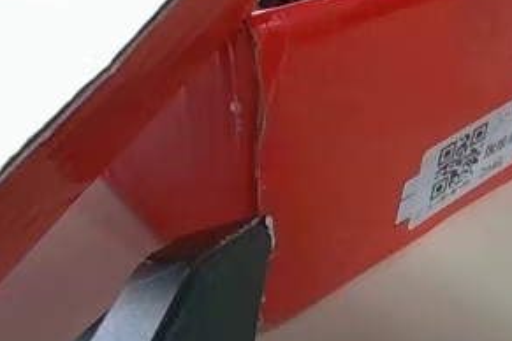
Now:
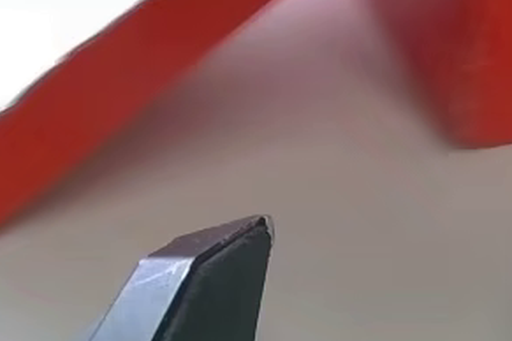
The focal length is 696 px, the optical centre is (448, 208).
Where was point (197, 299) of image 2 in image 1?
on the gripper
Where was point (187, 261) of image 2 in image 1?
on the gripper
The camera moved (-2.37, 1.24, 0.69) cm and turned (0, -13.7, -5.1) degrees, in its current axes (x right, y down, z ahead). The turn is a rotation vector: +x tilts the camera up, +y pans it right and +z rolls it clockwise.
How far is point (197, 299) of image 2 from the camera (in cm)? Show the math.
In image 1: it moves with the camera, so can't triangulate
Depth by eye ≈ 7.3 cm
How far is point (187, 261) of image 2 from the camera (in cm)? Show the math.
In image 1: it moves with the camera, so can't triangulate
Depth by eye ≈ 7.7 cm
